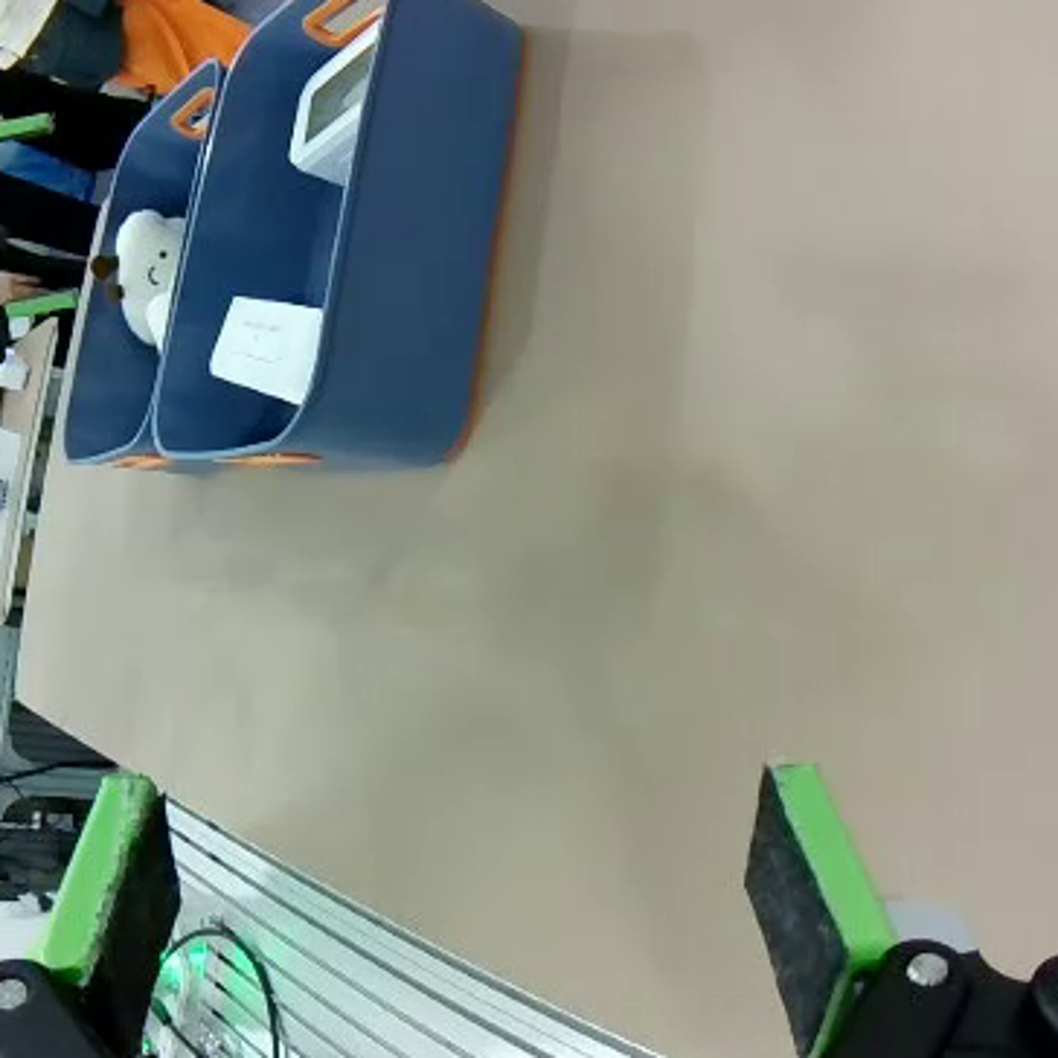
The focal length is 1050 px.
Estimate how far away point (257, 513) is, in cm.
70.6
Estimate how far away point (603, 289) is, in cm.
46.1
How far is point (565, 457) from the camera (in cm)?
46.5
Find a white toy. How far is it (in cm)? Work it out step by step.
Pixel: (146, 245)
Opposite edges: (130, 331), (154, 214)
Size in pixels = sqrt((154 - 130)^2 + (331 - 214)^2) = 119 px
Physical size: about 9.3 cm
Depth = focal length * physical size / size in pixels = 1050 * 9.3 / 119 = 82.1 cm
